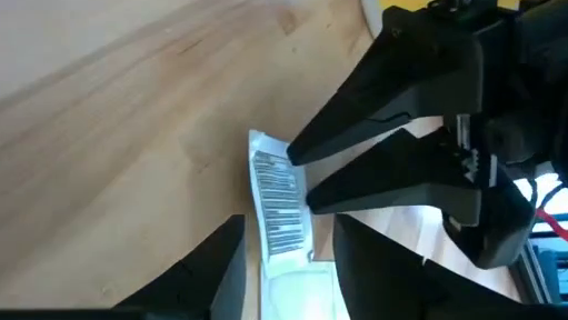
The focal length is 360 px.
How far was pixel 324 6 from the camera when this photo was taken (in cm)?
23.0

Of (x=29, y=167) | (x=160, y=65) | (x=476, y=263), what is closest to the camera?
(x=29, y=167)

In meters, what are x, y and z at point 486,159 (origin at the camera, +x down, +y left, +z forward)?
(0.000, -0.092, 0.170)

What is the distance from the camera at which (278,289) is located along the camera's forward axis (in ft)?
0.479

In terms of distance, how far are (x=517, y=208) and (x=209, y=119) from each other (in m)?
0.155

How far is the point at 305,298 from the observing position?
0.158 metres

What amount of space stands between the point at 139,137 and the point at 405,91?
97mm

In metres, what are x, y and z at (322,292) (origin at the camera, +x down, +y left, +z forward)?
(0.062, -0.018, 0.169)

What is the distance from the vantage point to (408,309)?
6.5cm

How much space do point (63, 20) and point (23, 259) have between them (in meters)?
0.066

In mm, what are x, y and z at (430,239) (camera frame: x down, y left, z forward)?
(64, -117, 294)

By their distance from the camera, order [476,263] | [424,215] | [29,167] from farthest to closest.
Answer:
[424,215] → [476,263] → [29,167]

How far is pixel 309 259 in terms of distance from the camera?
0.165m

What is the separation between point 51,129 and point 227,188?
62mm

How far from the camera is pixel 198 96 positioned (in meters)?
0.134

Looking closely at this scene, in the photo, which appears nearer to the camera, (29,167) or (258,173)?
(29,167)

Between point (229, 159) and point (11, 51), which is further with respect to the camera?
point (229, 159)

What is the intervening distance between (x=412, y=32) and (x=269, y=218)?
92 mm

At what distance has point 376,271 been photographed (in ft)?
0.256

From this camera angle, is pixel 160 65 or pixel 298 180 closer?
pixel 160 65

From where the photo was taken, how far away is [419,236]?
0.907 ft

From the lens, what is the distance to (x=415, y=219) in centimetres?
27.7

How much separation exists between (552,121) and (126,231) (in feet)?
0.530
